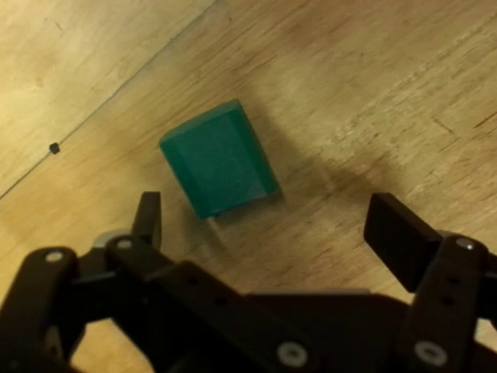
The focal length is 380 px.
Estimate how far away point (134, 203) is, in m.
0.191
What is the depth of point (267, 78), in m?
0.169
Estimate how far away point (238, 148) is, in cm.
14.7
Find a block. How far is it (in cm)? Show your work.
Location: (221, 158)
Edges: (178, 182), (260, 142)
Apparent size = sqrt((260 - 178)^2 + (182 - 142)^2) = 91 px
Real size: about 3.6 cm
Depth = focal length * real size / apparent size = 380 * 3.6 / 91 = 15.0 cm
